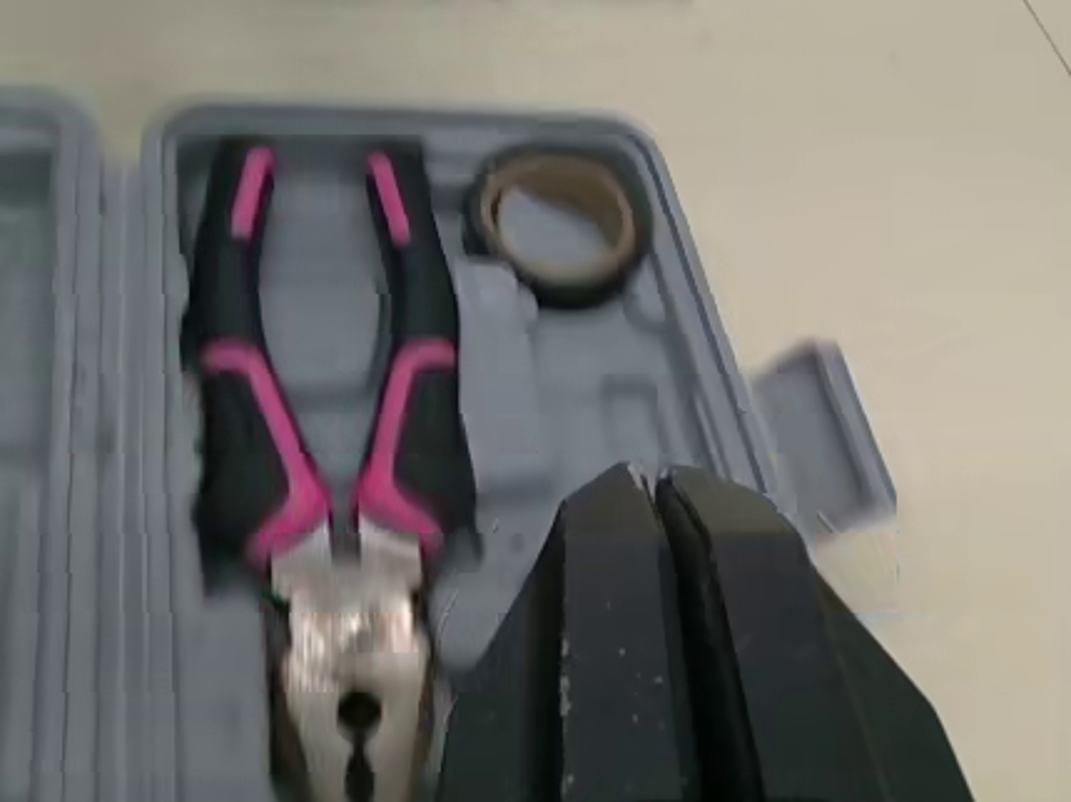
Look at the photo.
object width the dark tape roll near [574, 183] ... 1.7 in.
sensor-to-dark tape roll near [574, 183] distance ... 9.4 in.
